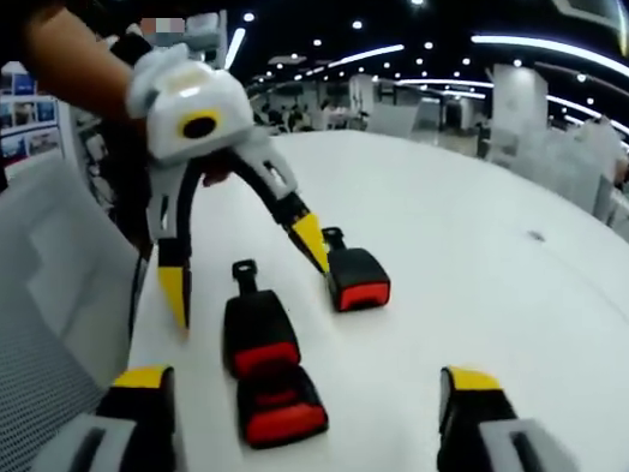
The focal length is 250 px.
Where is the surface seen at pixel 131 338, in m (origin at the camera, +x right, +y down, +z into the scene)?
(-0.187, 0.101, 0.194)

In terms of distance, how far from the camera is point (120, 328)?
0.623ft

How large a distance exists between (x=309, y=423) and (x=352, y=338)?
89 mm

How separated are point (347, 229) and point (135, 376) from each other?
31.7 cm

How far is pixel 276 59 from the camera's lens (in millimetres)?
4581

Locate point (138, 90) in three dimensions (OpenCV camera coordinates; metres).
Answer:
(-0.109, -0.097, 0.113)

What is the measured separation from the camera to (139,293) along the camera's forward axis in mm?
245

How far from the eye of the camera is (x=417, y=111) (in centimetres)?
129.8

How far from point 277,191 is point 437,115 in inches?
236.79

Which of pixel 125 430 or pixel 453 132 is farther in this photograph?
pixel 453 132

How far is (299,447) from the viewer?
11.3cm

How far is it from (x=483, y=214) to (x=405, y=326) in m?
0.353

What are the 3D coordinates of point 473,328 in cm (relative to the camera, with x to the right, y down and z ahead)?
(14.8, 8.0, 18.8)

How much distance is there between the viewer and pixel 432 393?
5.51 inches

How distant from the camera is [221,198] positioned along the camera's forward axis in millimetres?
504

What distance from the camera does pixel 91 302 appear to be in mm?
170

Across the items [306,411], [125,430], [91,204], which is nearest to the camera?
[125,430]

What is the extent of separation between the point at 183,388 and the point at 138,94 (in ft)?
0.686

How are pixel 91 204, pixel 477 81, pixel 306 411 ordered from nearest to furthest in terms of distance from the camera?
pixel 306 411 < pixel 91 204 < pixel 477 81

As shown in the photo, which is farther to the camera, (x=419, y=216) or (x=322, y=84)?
(x=322, y=84)

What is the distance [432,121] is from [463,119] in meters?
0.754

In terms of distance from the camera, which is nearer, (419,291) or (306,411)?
(306,411)

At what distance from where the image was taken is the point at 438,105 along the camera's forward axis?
4.634 metres
